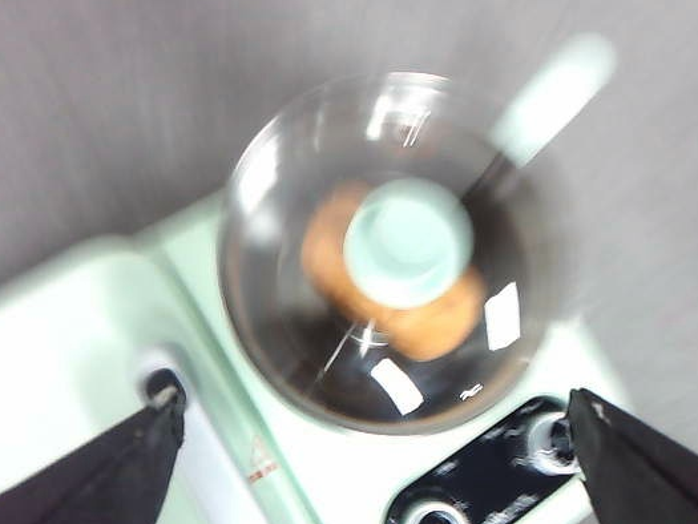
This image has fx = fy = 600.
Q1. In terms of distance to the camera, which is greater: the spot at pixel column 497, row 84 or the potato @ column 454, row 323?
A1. The spot at pixel column 497, row 84.

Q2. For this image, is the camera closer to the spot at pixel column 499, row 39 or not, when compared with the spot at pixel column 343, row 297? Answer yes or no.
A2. No.

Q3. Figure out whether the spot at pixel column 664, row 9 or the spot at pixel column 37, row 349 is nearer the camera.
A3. The spot at pixel column 37, row 349.

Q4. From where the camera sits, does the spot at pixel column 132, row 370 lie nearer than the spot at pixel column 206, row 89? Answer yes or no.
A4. Yes.

